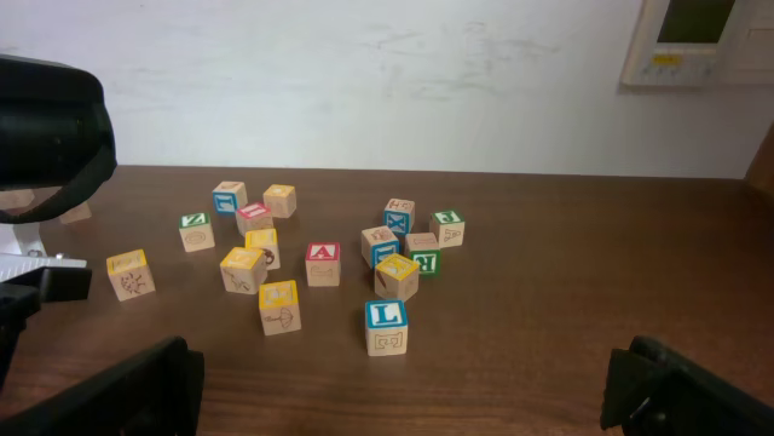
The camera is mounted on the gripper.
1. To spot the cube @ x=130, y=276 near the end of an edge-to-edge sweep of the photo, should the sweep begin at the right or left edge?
Right
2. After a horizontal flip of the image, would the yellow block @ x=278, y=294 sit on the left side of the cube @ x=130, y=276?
Yes
